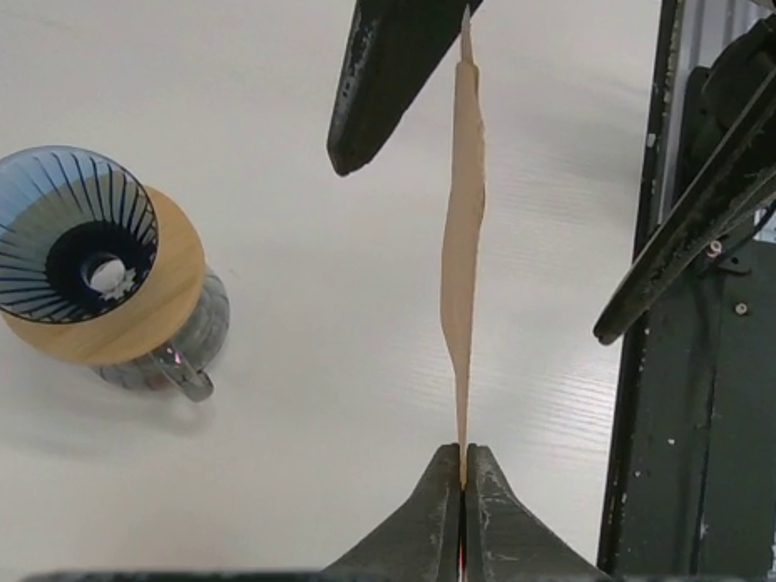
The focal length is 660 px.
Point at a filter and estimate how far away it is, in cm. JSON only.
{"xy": [56, 228], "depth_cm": 37.8}
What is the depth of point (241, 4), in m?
0.578
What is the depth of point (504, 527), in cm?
9.5
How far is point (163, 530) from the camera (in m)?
0.456
